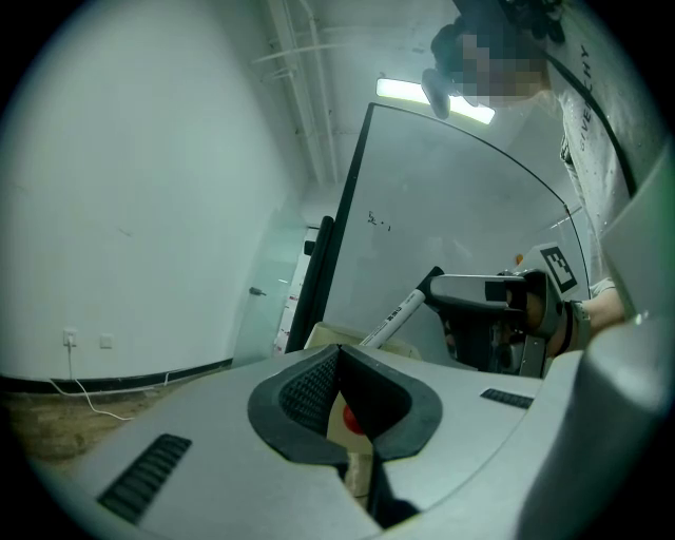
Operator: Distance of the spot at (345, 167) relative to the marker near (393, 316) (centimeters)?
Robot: About 315.3cm
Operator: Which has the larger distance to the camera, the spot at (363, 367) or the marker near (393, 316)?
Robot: The marker near (393, 316)
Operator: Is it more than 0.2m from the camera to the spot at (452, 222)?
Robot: Yes
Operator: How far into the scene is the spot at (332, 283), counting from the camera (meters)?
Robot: About 0.244m
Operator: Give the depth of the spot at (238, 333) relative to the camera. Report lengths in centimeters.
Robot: About 176.1cm
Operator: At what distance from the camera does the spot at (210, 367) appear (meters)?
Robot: About 1.390m
